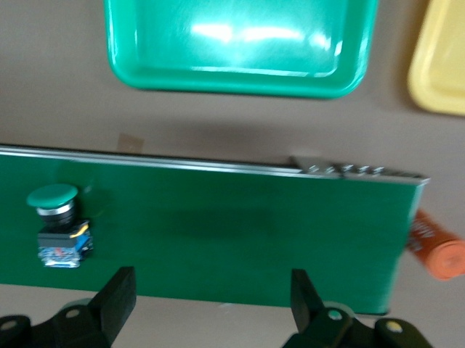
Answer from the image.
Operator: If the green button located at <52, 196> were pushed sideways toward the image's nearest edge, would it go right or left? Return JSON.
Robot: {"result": "left"}
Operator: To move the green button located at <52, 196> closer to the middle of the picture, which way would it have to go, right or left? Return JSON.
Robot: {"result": "right"}
